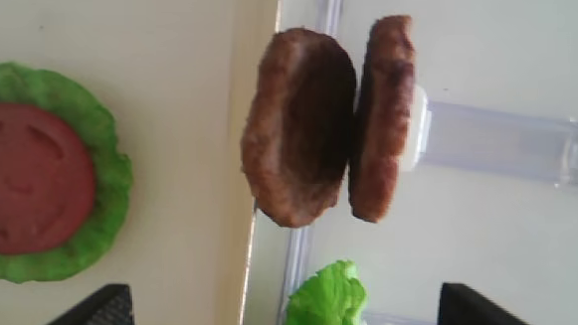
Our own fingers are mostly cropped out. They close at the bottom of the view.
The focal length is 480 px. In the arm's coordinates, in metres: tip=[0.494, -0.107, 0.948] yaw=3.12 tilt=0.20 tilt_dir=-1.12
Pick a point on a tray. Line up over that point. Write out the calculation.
Tray: at (169, 60)
Going straight down, the gripper lands at: (304, 225)
Offset right in the picture ≈ -0.079 m
Offset up in the picture ≈ 0.080 m
Picture right, in the arm's axes = (cos(yaw), sin(yaw)) = (cos(3.12), sin(3.12)) = (-1.000, 0.022)
Picture up, in the arm's axes = (-sin(yaw), cos(yaw)) = (-0.022, -1.000)
Move = offset right · picture right + offset up · picture up = -0.079 · (-1.000, 0.022) + 0.080 · (-0.022, -1.000) = (0.077, -0.082) m
Target = tip + move = (0.494, -0.107) + (0.077, -0.082) = (0.571, -0.189) m
Length of the move = √(0.077² + (-0.082)²) = 0.112 m
Lined up before moving (within 0.02 m)? 0.112 ≥ 0.02, so no
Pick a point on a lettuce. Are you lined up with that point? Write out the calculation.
Lettuce: at (6, 81)
Going straight down, the gripper lands at: (304, 225)
Offset right in the picture ≈ -0.159 m
Offset up in the picture ≈ 0.067 m
Picture right, in the arm's axes = (cos(yaw), sin(yaw)) = (cos(3.12), sin(3.12)) = (-1.000, 0.022)
Picture up, in the arm's axes = (-sin(yaw), cos(yaw)) = (-0.022, -1.000)
Move = offset right · picture right + offset up · picture up = -0.159 · (-1.000, 0.022) + 0.067 · (-0.022, -1.000) = (0.158, -0.070) m
Target = tip + move = (0.494, -0.107) + (0.158, -0.070) = (0.652, -0.177) m
Length of the move = √(0.158² + (-0.070)²) = 0.173 m
Lined up (within 0.02 m)? 0.173 ≥ 0.02, so no
